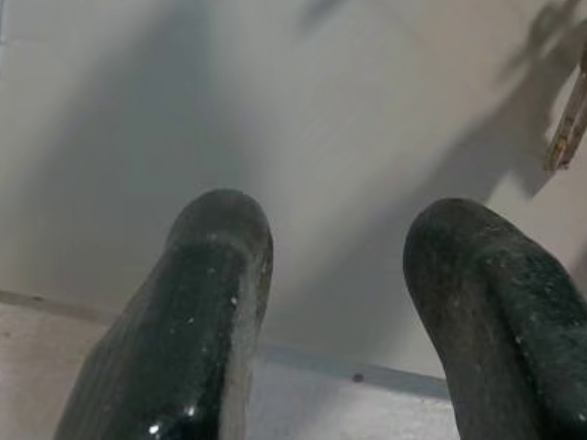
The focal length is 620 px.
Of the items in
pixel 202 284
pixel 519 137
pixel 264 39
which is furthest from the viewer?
pixel 519 137

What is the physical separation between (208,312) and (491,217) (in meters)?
0.048

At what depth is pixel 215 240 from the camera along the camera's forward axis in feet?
0.261

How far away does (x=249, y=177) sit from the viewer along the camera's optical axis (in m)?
0.192

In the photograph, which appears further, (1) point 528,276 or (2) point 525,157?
(2) point 525,157

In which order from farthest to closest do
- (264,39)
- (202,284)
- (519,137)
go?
(519,137) → (264,39) → (202,284)

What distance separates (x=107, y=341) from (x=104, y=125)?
0.409 feet

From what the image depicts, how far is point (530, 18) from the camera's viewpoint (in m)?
0.183

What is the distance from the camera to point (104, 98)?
0.178 meters

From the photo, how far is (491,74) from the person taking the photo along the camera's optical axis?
18.9 cm

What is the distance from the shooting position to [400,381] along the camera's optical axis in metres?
0.233

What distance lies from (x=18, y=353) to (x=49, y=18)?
0.366 ft

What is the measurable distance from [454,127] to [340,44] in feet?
0.151

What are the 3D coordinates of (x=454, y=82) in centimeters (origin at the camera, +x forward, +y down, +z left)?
(18.8, -4.3, -5.0)

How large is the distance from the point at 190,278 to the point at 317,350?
0.158 m

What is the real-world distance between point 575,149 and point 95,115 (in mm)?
153

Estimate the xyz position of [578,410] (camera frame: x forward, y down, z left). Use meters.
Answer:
(0.059, 0.018, -0.027)

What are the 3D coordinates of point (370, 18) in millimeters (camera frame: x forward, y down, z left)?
(178, -60, -23)

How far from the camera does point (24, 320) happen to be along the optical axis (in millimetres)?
205

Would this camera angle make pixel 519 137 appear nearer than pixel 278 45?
No

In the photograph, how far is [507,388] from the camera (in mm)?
67

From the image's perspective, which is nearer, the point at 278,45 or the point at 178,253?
the point at 178,253

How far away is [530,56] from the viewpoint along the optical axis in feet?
0.616
